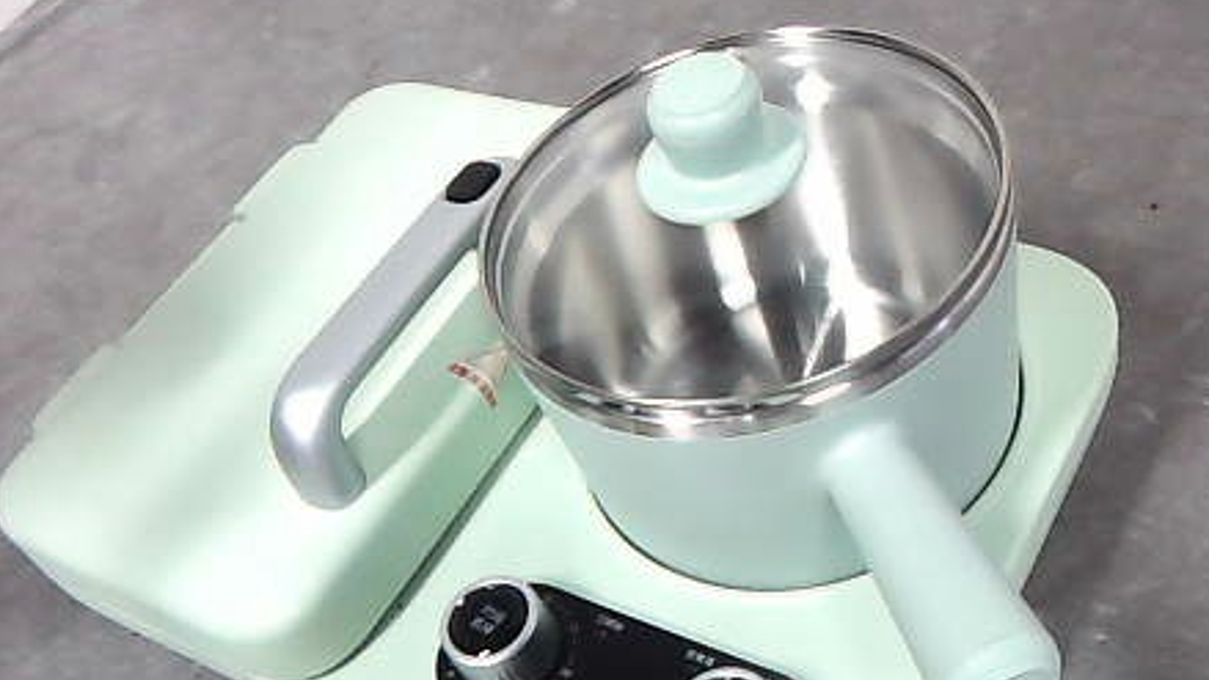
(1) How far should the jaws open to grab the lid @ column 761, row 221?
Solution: 4.1 inches
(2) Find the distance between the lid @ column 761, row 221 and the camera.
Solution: 13.7 inches
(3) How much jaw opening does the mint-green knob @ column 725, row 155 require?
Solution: 1.7 inches
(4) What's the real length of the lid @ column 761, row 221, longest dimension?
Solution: 6.1 inches
